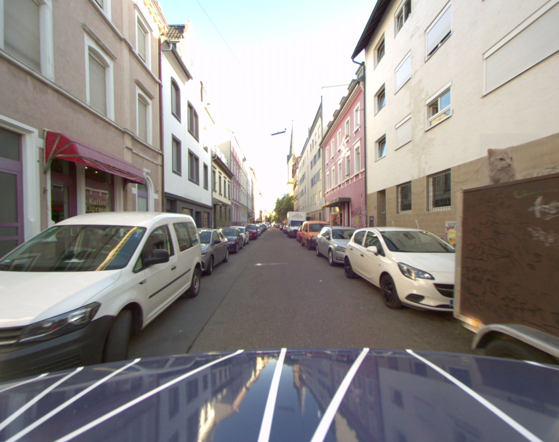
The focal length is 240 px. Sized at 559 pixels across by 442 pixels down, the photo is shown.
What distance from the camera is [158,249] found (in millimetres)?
3910

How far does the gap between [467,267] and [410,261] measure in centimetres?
187

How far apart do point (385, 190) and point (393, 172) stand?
128cm

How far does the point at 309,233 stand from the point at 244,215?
3463cm

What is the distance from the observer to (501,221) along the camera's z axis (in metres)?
2.24

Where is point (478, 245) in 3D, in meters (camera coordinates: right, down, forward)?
(2.04, 0.25, 2.45)

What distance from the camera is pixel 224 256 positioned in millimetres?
9659

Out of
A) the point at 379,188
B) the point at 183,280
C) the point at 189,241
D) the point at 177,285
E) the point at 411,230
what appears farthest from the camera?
the point at 379,188

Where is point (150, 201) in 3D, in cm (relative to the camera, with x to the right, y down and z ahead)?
(-617, -91, 1176)

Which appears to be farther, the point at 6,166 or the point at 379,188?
the point at 379,188

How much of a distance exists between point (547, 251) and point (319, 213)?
3076 centimetres

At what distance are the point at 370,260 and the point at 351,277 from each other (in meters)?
1.54

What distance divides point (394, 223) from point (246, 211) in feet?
134

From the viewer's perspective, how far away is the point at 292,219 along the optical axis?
97.7 ft

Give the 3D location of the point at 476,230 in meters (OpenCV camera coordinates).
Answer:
(2.07, 0.10, 2.51)

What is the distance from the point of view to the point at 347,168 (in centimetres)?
2033

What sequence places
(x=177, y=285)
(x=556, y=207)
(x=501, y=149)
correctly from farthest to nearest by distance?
(x=501, y=149) > (x=177, y=285) > (x=556, y=207)

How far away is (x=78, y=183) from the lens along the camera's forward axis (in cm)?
748

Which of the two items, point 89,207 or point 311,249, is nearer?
point 89,207

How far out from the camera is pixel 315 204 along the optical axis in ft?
119

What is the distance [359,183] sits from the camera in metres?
17.0

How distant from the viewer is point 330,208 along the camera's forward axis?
26.2 metres

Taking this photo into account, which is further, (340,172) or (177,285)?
(340,172)
